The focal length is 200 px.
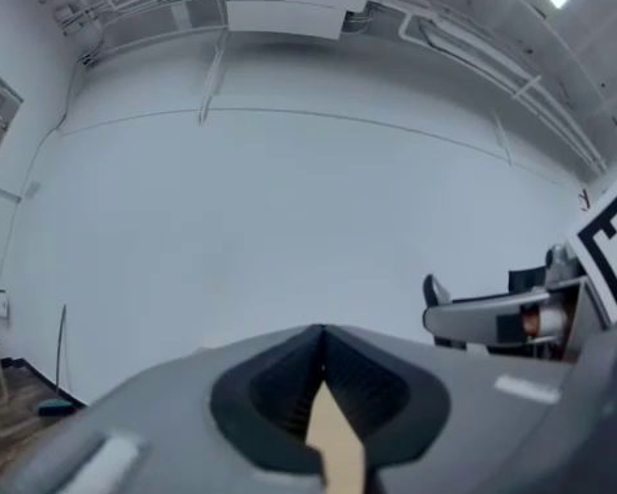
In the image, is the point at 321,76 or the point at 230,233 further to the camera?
the point at 321,76

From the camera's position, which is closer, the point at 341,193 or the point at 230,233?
the point at 230,233

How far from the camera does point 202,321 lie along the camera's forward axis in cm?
83.2

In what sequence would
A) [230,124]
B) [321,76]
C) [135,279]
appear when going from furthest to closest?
[321,76]
[230,124]
[135,279]

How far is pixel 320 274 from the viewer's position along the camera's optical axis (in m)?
0.922

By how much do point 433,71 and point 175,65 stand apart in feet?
7.648

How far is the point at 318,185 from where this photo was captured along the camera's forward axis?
0.978 m

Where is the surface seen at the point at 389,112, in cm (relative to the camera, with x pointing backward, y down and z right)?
(-111.2, -91.5, 55.6)

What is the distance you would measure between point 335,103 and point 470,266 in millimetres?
1346

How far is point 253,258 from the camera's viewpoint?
89.7 centimetres

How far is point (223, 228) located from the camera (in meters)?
0.897

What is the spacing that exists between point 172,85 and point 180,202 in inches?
37.24

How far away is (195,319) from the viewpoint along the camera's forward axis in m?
0.829

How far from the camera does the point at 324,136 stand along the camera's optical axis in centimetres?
102.4

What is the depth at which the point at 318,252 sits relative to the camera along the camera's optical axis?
36.84 inches

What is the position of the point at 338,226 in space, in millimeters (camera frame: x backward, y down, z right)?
(-962, -103, 149)

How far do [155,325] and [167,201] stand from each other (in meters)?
0.622

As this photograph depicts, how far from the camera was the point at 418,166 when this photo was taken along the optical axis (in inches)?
42.21

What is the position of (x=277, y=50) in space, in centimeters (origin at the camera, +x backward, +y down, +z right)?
(-111.4, -154.4, -25.7)

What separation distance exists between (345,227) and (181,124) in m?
1.137

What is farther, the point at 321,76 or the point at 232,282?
the point at 321,76

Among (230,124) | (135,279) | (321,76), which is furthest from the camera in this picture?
(321,76)

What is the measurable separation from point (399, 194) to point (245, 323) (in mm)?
1042
